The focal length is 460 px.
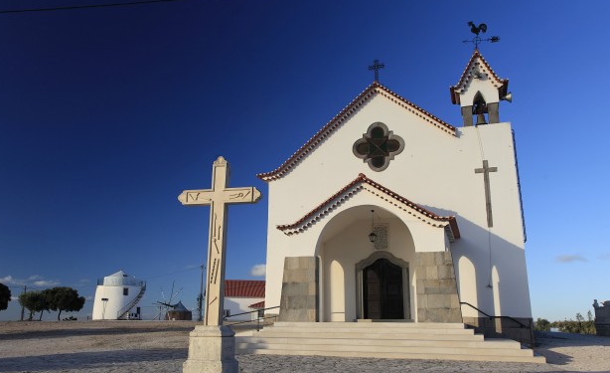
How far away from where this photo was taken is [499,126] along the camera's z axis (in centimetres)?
1758

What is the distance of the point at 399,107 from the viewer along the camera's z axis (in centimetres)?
1870

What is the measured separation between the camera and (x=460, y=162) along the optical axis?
17.5 metres

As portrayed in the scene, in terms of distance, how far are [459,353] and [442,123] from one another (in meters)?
9.24

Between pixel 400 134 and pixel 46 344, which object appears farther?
pixel 400 134

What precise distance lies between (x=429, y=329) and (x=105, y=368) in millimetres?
8414

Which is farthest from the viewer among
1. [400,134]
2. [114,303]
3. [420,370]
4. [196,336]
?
[114,303]

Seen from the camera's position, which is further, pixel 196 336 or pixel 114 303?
pixel 114 303

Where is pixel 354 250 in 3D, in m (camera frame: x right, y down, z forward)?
(1.90, 2.47, 17.79)

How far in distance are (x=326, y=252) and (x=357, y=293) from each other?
1996 mm

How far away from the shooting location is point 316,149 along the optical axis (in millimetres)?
19170

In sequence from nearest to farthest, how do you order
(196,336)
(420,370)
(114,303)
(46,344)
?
(196,336) < (420,370) < (46,344) < (114,303)

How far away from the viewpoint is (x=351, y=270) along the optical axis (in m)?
17.7

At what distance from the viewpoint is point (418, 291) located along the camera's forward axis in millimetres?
13812

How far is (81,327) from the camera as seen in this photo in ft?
81.5

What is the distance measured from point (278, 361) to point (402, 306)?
7567 millimetres

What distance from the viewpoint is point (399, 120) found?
1858 cm

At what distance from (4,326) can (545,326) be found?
34.8 m

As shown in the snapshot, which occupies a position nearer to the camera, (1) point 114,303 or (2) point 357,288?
(2) point 357,288

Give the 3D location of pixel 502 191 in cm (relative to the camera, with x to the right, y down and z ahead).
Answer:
(715, 19, 1685)

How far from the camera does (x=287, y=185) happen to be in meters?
19.1

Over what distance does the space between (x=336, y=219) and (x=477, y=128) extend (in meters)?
6.73

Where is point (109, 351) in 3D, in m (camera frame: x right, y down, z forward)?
(-5.43, 4.59, 12.51)
